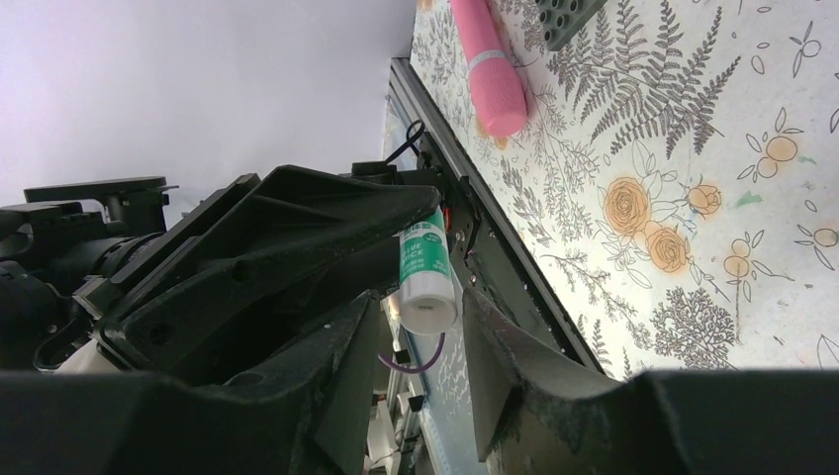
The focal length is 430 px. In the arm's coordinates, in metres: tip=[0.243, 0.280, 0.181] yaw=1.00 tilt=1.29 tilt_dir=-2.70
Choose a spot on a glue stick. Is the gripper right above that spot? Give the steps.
Glue stick: at (426, 291)
Where the gripper would land: (771, 237)
Offset right in the picture ≈ 0.009 m (measured parallel to the ground, though from here the point appears left of the landing spot)
Offset up in the picture ≈ 0.006 m (measured parallel to the ground, though from here the point appears below the landing spot)
Picture right, in the arm's axes = (cos(yaw), sin(yaw)) = (cos(1.00), sin(1.00)) = (0.540, 0.841)
Picture up, in the arm's axes = (-sin(yaw), cos(yaw)) = (-0.841, 0.540)
Move = offset right × picture right + offset up × picture up = 0.009 × (0.540, 0.841) + 0.006 × (-0.841, 0.540) = (0.000, 0.011) m
Target = tip + move = (0.243, 0.280) + (0.000, 0.011) = (0.243, 0.291) m
Length of the move = √(0.000² + 0.011²) = 0.011 m
Lined up (within 0.02 m)? 0.011 < 0.02, so yes
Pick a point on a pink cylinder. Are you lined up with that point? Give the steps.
Pink cylinder: at (497, 91)
Where the gripper would land: (771, 237)
Offset right in the picture ≈ -0.213 m
Offset up in the picture ≈ 0.065 m
Picture right, in the arm's axes = (cos(yaw), sin(yaw)) = (cos(1.00), sin(1.00)) = (0.540, 0.841)
Picture up, in the arm's axes = (-sin(yaw), cos(yaw)) = (-0.841, 0.540)
Move = offset right × picture right + offset up × picture up = -0.213 × (0.540, 0.841) + 0.065 × (-0.841, 0.540) = (-0.170, -0.144) m
Target = tip + move = (0.243, 0.280) + (-0.170, -0.144) = (0.073, 0.136) m
Length of the move = √((-0.170)² + (-0.144)²) = 0.223 m
Lined up (within 0.02 m)? 0.223 ≥ 0.02, so no
